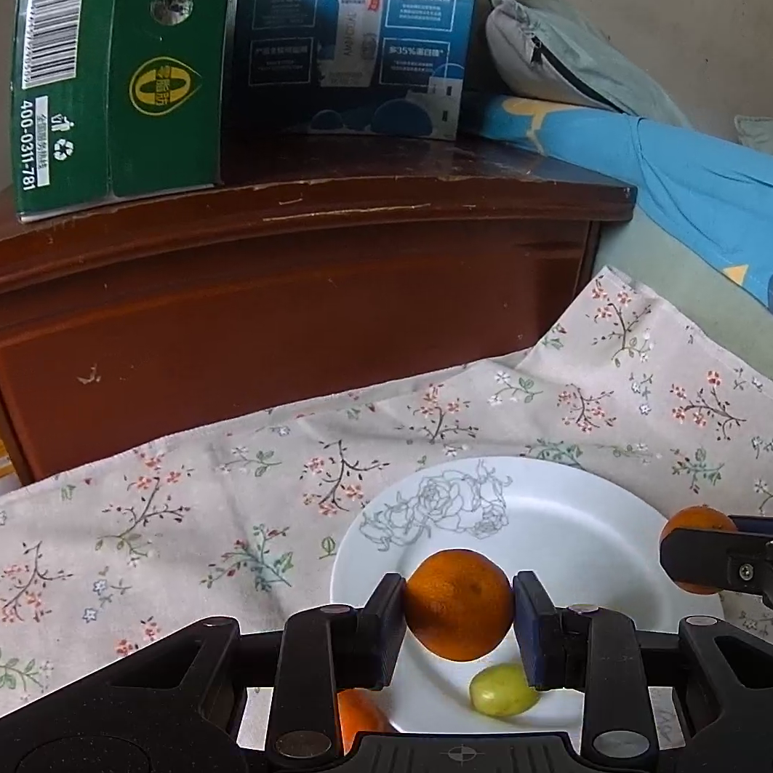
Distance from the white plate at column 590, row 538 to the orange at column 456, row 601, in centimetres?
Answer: Around 19.3 centimetres
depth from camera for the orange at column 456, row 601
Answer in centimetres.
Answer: Around 13.8 centimetres
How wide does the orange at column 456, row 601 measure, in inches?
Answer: Around 1.2 inches
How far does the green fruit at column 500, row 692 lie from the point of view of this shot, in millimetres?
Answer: Around 212 millimetres
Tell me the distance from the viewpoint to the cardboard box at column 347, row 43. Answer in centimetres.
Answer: Around 40.5 centimetres
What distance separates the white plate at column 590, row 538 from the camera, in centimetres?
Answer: Around 31.5 centimetres
